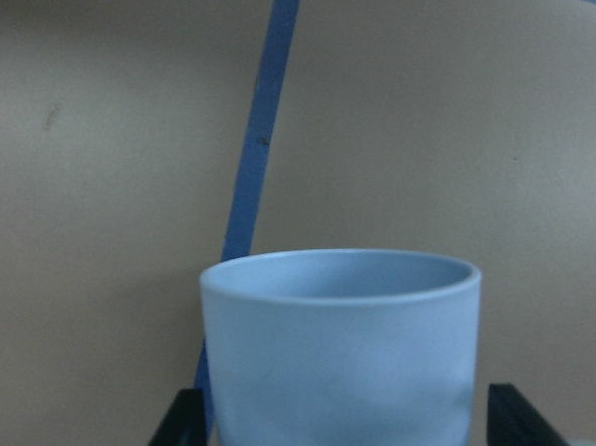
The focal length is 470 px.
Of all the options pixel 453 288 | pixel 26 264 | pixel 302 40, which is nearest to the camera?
pixel 453 288

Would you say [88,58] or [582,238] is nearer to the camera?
[88,58]

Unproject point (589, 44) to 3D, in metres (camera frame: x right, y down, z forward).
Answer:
(0.131, -0.080, 0.206)

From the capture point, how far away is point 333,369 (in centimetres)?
11.0

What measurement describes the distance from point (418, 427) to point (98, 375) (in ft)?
0.37

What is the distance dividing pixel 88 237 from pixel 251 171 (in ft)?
0.21

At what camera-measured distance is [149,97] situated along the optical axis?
0.575ft

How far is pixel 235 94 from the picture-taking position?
0.591 ft

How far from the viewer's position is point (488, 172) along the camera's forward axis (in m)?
0.19

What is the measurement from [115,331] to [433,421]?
4.42 inches

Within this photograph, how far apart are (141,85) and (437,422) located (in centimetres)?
15.1

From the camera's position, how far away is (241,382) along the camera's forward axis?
120 millimetres

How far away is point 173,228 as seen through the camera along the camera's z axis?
0.17 meters

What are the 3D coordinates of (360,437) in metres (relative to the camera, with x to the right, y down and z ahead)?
(0.015, 0.052, 0.112)

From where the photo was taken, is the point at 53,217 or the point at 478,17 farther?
the point at 478,17

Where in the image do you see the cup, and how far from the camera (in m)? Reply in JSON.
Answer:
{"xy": [343, 359], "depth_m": 0.110}

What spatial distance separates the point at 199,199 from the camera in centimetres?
17.6

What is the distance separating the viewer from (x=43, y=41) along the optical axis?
17.1 cm
